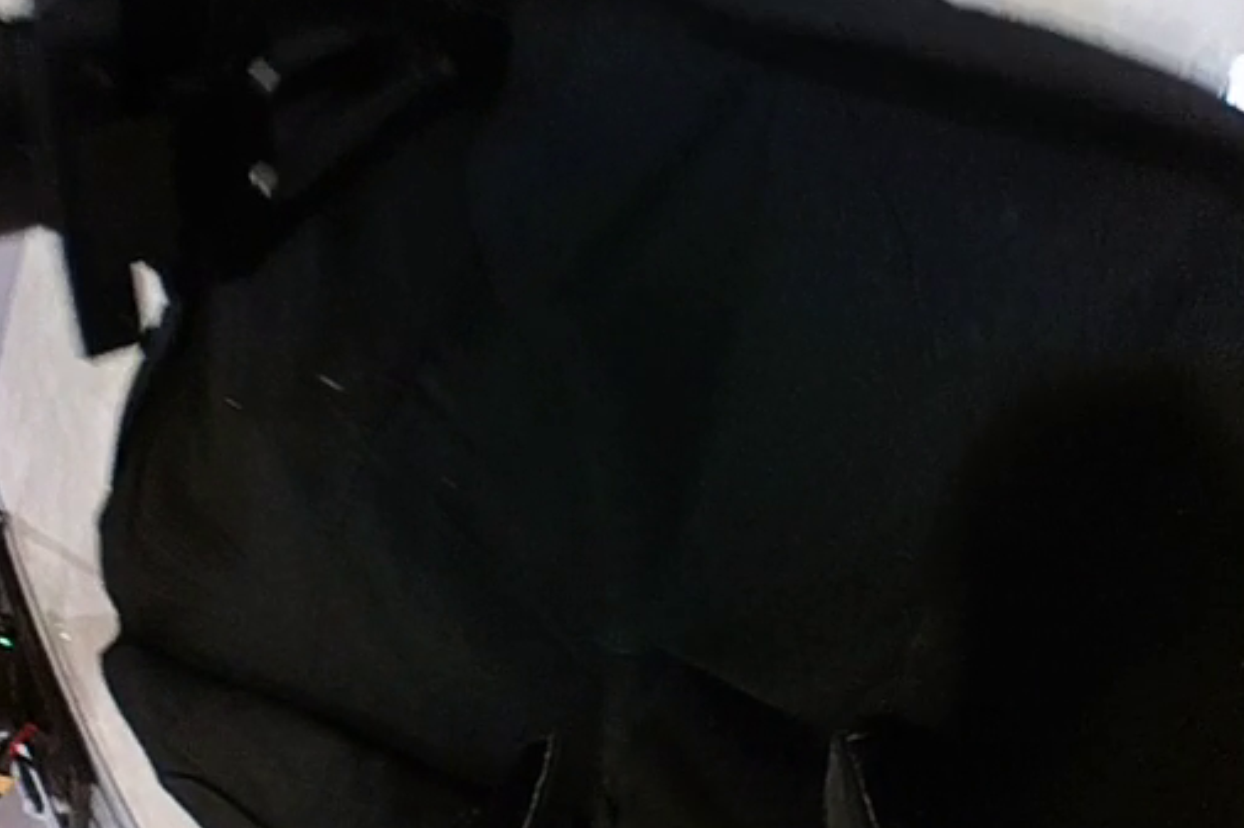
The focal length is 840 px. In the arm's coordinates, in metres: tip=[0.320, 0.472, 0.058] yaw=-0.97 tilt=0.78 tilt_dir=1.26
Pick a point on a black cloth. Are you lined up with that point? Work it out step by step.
Black cloth: at (828, 373)
Where the gripper would land if lowered straight down: (828, 697)
Offset right in the picture ≈ 0.002 m
Offset up in the picture ≈ 0.054 m
Picture right, in the arm's axes = (cos(yaw), sin(yaw)) = (cos(-0.97), sin(-0.97)) = (0.565, -0.825)
Picture up, in the arm's axes = (-sin(yaw), cos(yaw)) = (0.825, 0.565)
Move = offset right × picture right + offset up × picture up = 0.002 × (0.565, -0.825) + 0.054 × (0.825, 0.565) = (0.046, 0.029) m
New position = tip + move = (0.320, 0.472) + (0.046, 0.029) = (0.366, 0.501) m
Distance to move = √(0.046² + 0.029²) = 0.054 m
Lined up (within 0.02 m)? 0.054 ≥ 0.02, so no
